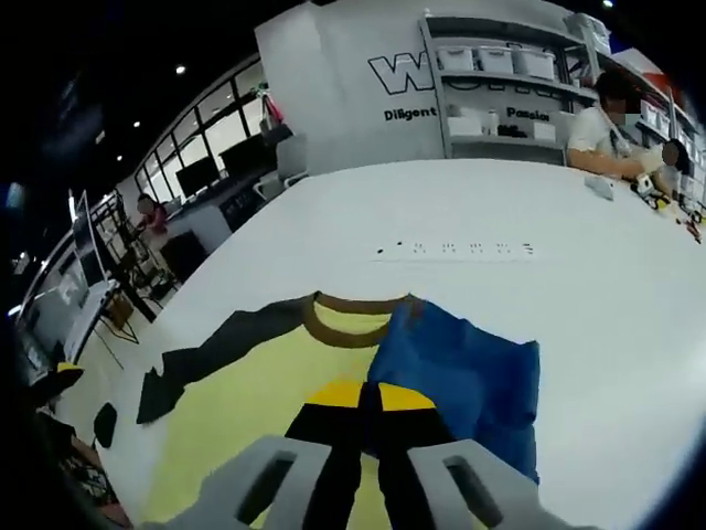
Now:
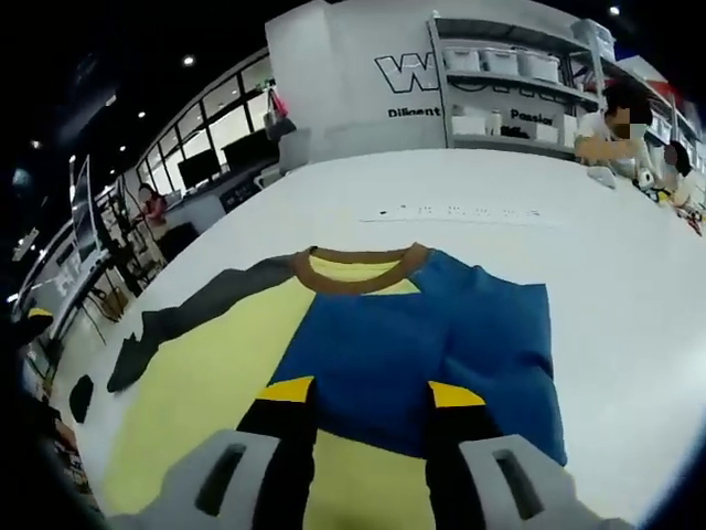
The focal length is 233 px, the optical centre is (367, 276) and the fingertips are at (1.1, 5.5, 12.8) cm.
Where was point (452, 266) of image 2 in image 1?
[442, 319]
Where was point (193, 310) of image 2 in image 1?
[212, 354]
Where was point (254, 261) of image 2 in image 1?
[262, 303]
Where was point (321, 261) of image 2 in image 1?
[325, 309]
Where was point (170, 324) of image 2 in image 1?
[191, 365]
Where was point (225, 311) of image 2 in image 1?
[242, 356]
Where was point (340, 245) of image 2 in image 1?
[340, 291]
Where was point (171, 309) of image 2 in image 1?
[191, 351]
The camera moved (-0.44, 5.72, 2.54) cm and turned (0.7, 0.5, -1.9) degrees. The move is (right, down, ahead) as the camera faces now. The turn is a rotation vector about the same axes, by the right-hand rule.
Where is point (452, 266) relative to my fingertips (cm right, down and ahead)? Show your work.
Match in image 1: (442, 319)
Lens distortion: small
Without the rotation = (442, 319) rotated by (-0.7, -0.5, 1.9) degrees = (438, 324)
Disparity in y = 324 - 266 = 58 px
Pixels from centre = 324 - 276 = 48 px
Depth = (focal length * move down - pixels from centre * move ahead) / disparity = (233 * 5.72 - 48 * 2.54) / 58 = (1332.76 - 121.92) / 58 = 1210.84 / 58 = 20.9 cm
Right of the camera ~ 8.1 cm
Down from the camera ~ -0.9 cm
Offset = (right, down, depth) - fingertips = (8.1, -0.9, 20.9) - (1.1, 5.5, 12.8) = (7.0, -6.4, 8.1) cm
Would the fingertips close on that exact spot? no
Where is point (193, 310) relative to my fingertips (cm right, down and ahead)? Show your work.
Match in image 1: (212, 354)
Lens distortion: too large to triangulate
Depth by eye ~ 21.3 cm
Right of the camera ~ -20.1 cm
Down from the camera ~ 4.0 cm
Offset = (right, down, depth) - fingertips = (-20.1, 4.0, 21.3) - (1.1, 5.5, 12.8) = (-21.2, -1.5, 8.5) cm
Would the fingertips close on that exact spot? no
